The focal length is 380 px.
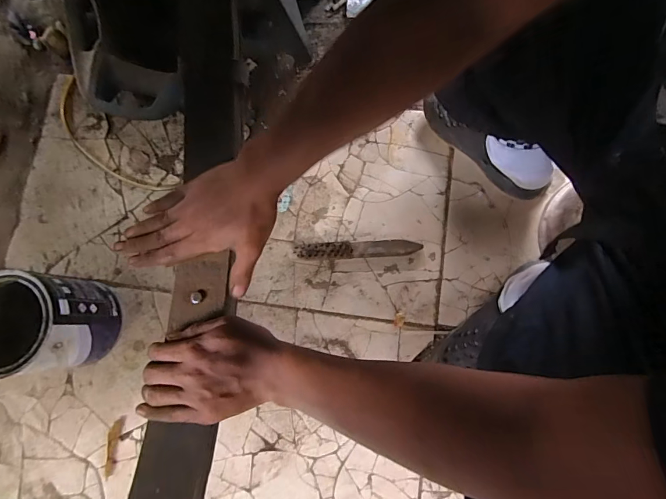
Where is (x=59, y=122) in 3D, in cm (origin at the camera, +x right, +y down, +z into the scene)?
(-51.5, -24.1, 75.1)

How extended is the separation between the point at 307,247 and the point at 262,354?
298 millimetres

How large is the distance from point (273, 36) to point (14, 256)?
625 millimetres

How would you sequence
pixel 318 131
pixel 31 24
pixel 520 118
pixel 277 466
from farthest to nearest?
pixel 31 24 → pixel 277 466 → pixel 520 118 → pixel 318 131

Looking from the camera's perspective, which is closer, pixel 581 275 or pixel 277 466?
pixel 581 275

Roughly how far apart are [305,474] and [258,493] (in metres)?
0.079

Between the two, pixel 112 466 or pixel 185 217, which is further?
pixel 112 466

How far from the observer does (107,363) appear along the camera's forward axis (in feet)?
2.195

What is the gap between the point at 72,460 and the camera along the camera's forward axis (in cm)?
64.1

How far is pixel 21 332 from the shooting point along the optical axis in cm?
65.0

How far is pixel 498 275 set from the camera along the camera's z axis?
61.9cm

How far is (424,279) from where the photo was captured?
64.2cm

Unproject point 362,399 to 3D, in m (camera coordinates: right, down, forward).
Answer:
(0.024, 0.116, 0.289)

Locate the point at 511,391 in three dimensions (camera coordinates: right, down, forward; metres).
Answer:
(0.115, 0.091, 0.234)

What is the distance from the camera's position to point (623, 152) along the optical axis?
1.172ft

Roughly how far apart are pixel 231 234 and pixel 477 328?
38.7cm

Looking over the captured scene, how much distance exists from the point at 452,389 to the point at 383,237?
432 millimetres

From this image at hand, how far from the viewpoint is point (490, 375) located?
257 millimetres

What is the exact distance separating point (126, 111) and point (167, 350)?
1.722ft

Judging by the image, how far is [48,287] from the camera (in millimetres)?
566

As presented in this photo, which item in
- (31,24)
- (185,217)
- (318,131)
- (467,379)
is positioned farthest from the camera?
(31,24)

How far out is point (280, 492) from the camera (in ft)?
1.989

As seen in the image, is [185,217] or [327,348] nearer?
[185,217]
